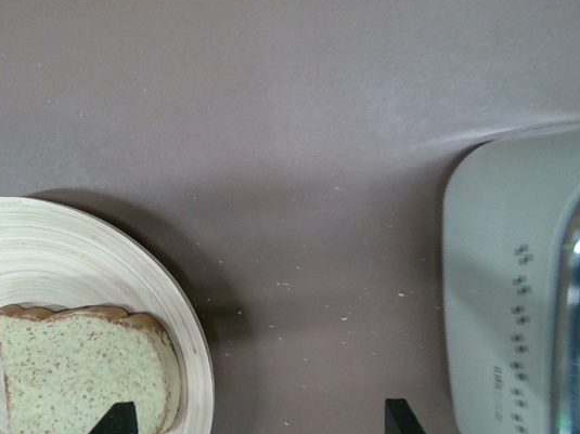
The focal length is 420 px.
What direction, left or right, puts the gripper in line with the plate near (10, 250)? left
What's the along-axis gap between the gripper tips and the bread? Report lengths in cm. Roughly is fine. 16 cm
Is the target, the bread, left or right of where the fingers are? left
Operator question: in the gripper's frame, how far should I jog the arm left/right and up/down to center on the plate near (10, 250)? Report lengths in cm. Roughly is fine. 20 cm left and 4 cm up
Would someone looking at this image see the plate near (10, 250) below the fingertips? no
